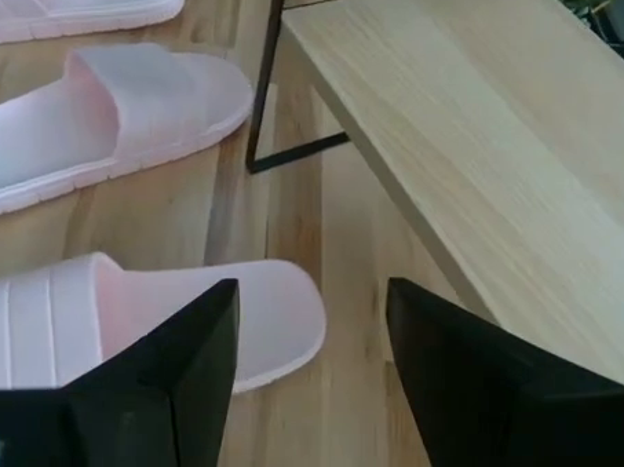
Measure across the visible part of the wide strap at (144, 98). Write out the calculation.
Actual size ~ 8.3 cm
Edge pixels: (112, 46), (172, 142)
Size in the image = sqrt((172 - 112)**2 + (142 - 46)**2) = 113 px
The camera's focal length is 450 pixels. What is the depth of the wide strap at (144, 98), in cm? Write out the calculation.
Depth = focal length * actual size / size in the image = 450 * 8.3 / 113 = 33.1 cm
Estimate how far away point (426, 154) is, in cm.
21.1
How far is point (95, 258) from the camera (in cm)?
25.1
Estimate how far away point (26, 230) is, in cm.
31.3
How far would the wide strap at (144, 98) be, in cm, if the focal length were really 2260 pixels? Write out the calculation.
Depth = focal length * actual size / size in the image = 2260 * 8.3 / 113 = 166.0 cm
